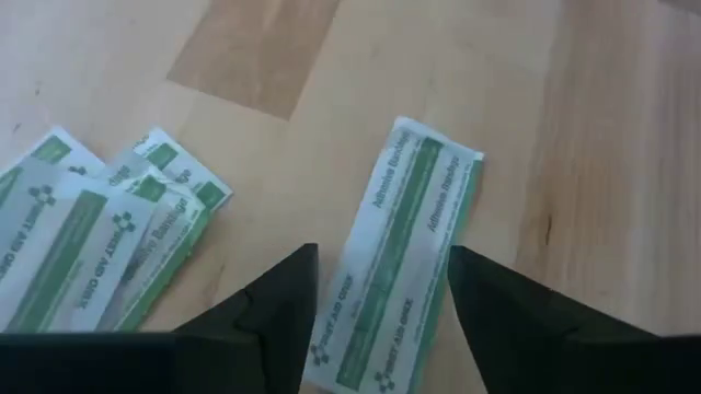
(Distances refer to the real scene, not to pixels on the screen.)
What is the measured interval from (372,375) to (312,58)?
9.6 centimetres

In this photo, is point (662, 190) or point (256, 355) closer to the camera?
point (256, 355)

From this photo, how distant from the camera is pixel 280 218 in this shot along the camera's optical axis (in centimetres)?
9.9

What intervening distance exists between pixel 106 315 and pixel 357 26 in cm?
11.0

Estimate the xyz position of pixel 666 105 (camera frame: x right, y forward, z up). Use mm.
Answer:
(115, 128, 34)

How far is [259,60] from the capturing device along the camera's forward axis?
0.368 ft

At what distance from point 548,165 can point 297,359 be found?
0.317ft

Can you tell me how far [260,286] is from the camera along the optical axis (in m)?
0.077

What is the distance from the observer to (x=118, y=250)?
84mm

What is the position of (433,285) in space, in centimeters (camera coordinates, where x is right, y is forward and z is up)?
(2.3, 10.2, -2.5)

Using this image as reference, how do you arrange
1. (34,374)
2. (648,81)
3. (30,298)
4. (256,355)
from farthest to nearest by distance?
(648,81) > (30,298) > (256,355) > (34,374)

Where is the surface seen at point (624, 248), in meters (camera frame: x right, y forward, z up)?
(0.085, 0.109, -0.016)

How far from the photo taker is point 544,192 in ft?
0.369

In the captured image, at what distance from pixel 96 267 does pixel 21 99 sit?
0.059m

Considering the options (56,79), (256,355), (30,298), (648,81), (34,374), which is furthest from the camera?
(648,81)

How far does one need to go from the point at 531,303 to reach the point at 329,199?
0.058 metres

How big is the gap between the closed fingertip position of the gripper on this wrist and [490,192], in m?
0.039

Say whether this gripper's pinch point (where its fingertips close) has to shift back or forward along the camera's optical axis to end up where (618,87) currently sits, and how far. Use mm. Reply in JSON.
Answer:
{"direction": "forward", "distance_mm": 18}

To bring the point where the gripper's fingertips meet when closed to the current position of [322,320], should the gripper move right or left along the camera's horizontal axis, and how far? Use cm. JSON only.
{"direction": "left", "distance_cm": 1.8}

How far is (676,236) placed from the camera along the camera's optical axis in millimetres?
113

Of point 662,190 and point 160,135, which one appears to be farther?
point 662,190

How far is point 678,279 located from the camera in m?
0.109

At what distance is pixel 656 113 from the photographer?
0.415ft

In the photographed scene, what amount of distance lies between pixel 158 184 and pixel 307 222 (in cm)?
4.0

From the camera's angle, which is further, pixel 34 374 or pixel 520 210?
pixel 520 210

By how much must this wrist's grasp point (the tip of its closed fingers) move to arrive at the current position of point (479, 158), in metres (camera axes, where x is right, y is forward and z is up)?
(0.030, 0.004, 0.031)

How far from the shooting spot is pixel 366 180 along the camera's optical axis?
0.351 feet
